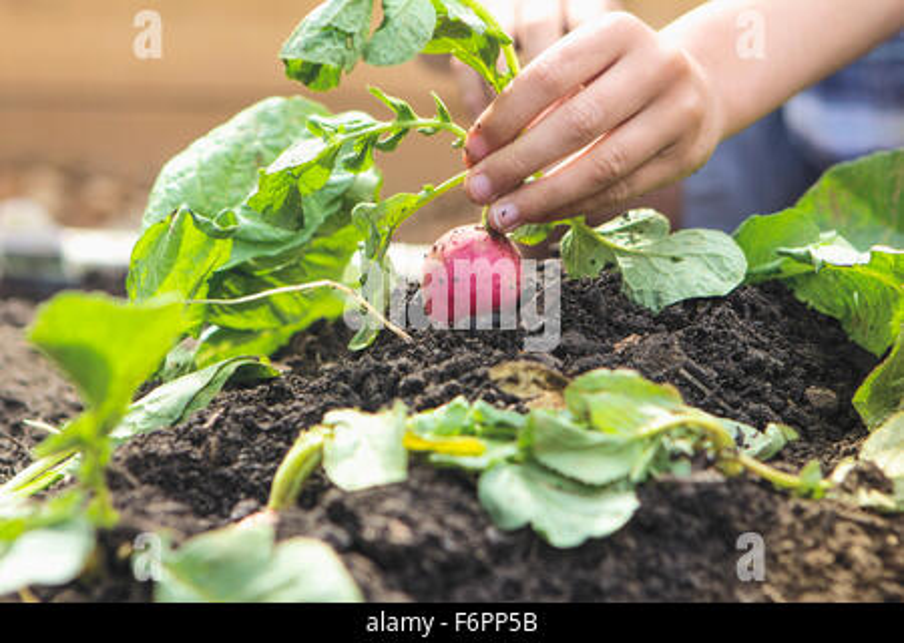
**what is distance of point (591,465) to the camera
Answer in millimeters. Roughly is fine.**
It's about 340 mm away.

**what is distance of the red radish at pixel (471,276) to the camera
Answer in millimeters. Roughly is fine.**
It's about 428 mm away.

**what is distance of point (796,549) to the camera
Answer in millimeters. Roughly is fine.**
It's about 347 mm away.

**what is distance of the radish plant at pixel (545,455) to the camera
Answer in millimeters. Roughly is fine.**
It's about 342 mm away.

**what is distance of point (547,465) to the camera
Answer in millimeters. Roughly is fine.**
It's about 342 mm away.

